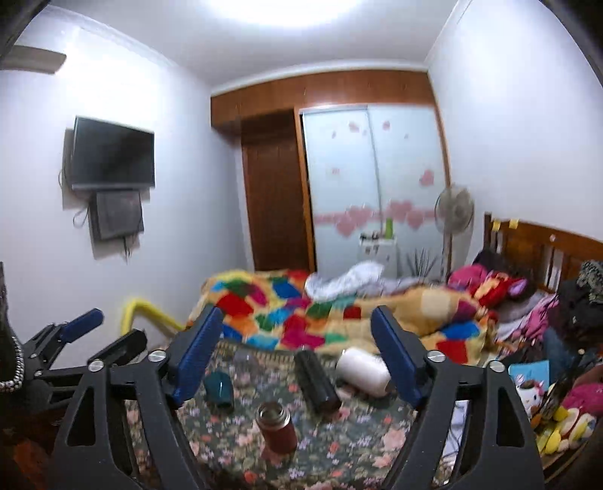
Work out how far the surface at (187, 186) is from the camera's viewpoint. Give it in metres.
1.971 m
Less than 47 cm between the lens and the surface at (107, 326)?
no
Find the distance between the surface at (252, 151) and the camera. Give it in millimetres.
2957 mm
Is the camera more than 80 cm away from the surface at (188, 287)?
yes
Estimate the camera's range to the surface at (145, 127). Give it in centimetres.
133.9 cm
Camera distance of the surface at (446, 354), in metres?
0.584 m
